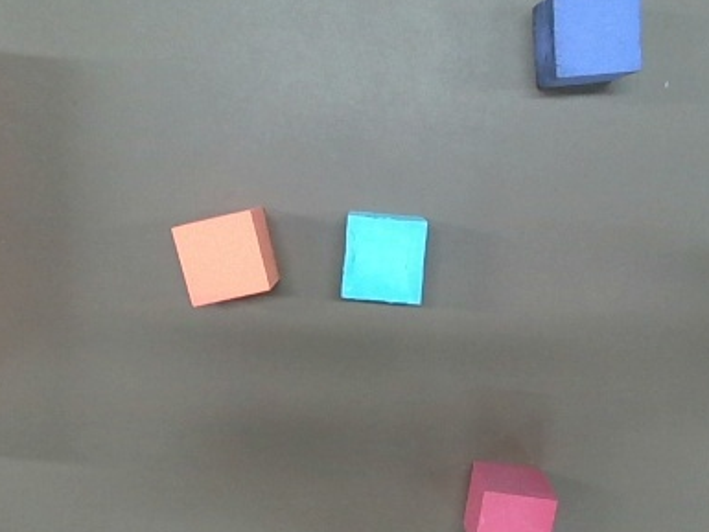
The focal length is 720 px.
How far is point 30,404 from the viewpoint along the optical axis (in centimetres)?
60.4

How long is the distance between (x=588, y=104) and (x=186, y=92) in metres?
0.312

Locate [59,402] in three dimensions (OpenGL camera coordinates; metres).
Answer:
(-0.252, -0.117, -0.603)

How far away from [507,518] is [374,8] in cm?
40.5

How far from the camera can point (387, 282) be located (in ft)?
1.701

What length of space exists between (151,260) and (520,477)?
0.351 metres

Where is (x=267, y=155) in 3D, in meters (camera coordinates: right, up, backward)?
(-0.068, 0.087, -0.570)

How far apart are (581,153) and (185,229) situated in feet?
1.014

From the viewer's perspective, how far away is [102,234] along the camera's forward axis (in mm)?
582

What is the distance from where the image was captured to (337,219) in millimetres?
576

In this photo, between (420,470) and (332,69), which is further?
(420,470)

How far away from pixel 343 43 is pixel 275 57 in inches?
2.11

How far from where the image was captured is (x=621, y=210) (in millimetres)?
569

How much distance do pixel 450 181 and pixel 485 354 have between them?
0.145 meters

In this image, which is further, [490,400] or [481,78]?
[490,400]

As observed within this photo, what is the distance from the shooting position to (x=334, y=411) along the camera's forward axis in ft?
1.963

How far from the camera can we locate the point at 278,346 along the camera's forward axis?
59.2 centimetres

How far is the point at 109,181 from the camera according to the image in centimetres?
57.6

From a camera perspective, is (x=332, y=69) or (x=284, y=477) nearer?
(x=332, y=69)

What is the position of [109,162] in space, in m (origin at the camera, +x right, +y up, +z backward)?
(-0.195, 0.082, -0.574)

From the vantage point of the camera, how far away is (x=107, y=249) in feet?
1.914
